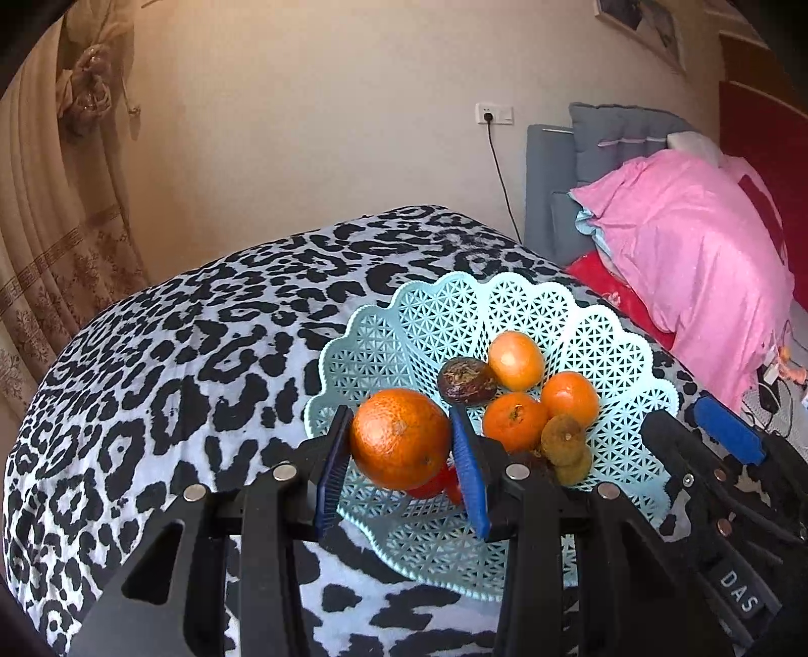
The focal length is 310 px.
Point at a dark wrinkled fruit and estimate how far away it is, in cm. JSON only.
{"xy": [467, 380], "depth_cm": 19.4}
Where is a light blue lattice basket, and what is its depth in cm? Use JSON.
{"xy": [455, 309], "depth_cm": 23.8}
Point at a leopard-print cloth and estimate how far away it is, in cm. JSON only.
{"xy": [177, 354], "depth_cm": 25.8}
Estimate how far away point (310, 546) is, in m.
0.14
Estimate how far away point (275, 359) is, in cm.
24.8
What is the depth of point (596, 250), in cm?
103.5
